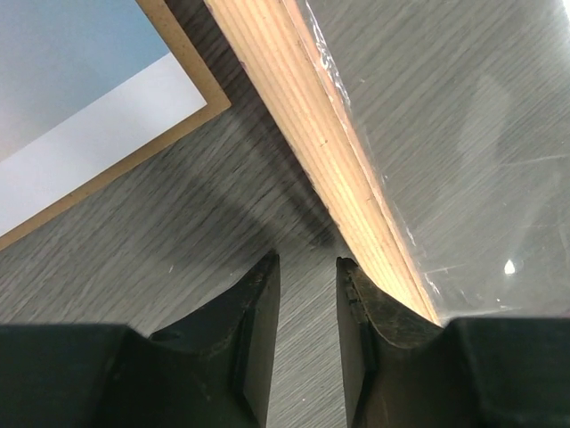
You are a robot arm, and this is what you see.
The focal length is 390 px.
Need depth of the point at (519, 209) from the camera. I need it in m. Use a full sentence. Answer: Looking through the camera, the point at (519, 209) is about 0.166 meters away.
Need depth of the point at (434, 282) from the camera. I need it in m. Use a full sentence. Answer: Looking through the camera, the point at (434, 282) is about 0.179 meters away.
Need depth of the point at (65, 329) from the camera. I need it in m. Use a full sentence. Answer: Looking through the camera, the point at (65, 329) is about 0.035 meters away.
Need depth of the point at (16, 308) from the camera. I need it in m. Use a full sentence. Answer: Looking through the camera, the point at (16, 308) is about 0.136 meters away.
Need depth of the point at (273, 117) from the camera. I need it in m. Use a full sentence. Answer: Looking through the camera, the point at (273, 117) is about 0.109 meters away.
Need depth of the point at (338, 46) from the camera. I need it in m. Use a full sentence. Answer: Looking through the camera, the point at (338, 46) is about 0.111 meters away.
